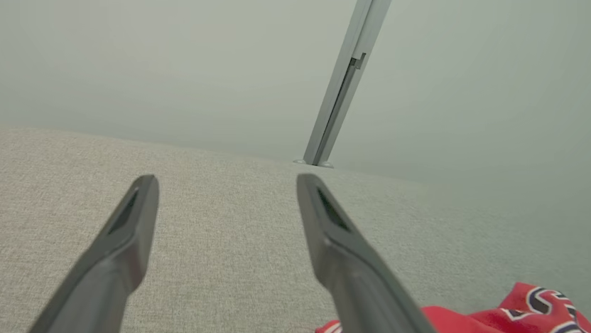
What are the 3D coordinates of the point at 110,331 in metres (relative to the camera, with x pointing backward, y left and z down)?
(-0.063, 0.036, 0.033)

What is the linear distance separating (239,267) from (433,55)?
684mm

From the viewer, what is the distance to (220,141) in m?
0.740

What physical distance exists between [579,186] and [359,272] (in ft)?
4.067

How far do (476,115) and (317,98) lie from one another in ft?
1.273

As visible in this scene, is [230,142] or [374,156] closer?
[230,142]

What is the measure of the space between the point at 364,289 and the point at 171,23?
648 mm

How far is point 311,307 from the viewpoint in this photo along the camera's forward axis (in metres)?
0.257

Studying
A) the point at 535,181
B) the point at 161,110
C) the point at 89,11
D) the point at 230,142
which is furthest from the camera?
the point at 535,181

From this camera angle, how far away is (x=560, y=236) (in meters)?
0.533

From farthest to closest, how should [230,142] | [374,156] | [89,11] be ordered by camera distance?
[374,156] > [230,142] > [89,11]

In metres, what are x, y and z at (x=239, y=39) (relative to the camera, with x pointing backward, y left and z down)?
(-0.651, 0.107, -0.243)

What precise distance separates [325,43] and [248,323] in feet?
1.953

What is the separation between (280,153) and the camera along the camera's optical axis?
0.795 metres

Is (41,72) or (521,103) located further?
(521,103)

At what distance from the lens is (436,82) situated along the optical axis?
811 millimetres

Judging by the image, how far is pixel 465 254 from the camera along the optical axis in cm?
39.0

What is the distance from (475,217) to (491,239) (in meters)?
0.056

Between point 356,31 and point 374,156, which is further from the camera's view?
point 374,156

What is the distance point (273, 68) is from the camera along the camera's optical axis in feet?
2.287

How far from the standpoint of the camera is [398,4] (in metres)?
0.709

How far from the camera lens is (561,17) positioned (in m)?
0.799

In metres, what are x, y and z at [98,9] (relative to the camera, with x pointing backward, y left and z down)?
(-0.555, 0.345, -0.278)
